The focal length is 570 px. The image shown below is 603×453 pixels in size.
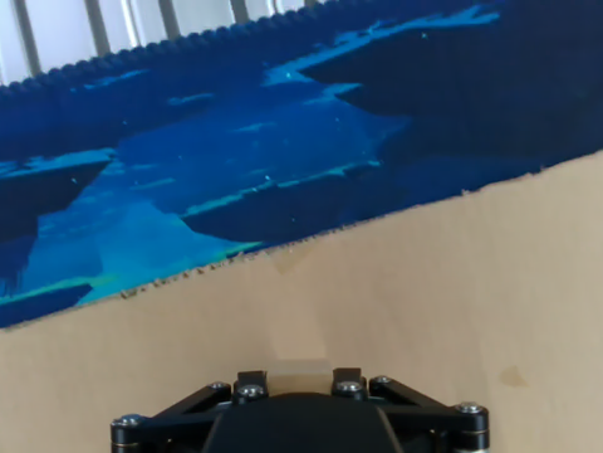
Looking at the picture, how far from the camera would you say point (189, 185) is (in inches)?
12.49

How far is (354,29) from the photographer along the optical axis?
0.32 m

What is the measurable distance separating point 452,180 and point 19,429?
0.28 metres

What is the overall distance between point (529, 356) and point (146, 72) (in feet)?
0.87

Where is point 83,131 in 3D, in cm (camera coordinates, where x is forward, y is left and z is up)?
(31.7, 12.1, 5.2)

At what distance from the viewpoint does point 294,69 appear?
0.32 meters

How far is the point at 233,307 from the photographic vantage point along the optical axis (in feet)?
1.03

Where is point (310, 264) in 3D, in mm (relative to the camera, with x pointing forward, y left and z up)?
(315, -5, -21)

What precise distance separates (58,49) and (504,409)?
317 millimetres

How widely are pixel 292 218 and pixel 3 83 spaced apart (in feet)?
0.58

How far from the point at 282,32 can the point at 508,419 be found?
9.83 inches

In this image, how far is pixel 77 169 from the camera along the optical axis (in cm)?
31.6

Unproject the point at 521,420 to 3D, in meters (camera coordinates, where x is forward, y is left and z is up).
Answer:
(0.314, -0.122, -0.108)

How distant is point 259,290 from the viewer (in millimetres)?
314

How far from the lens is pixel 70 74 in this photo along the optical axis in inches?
12.48

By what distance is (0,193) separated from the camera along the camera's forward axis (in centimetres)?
31.5

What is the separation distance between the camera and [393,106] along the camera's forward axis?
32.2cm

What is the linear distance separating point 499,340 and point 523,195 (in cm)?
8.2
